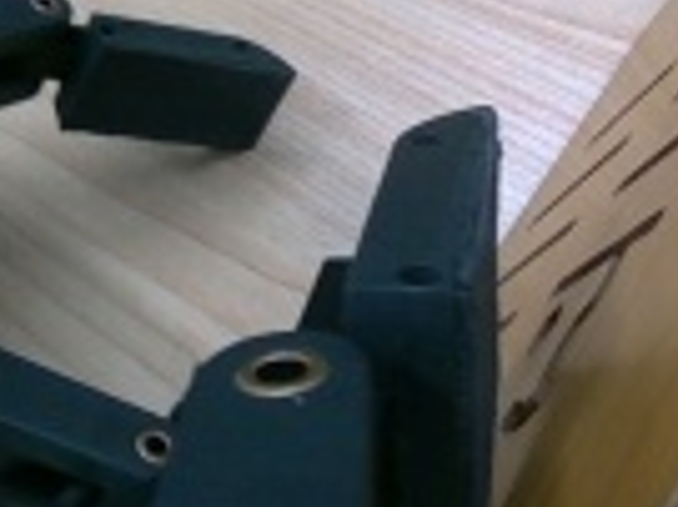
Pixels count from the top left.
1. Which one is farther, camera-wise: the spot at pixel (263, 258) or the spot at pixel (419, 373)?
the spot at pixel (263, 258)
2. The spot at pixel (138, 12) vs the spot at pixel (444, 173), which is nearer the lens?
the spot at pixel (444, 173)
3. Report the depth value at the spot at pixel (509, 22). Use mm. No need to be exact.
236 mm
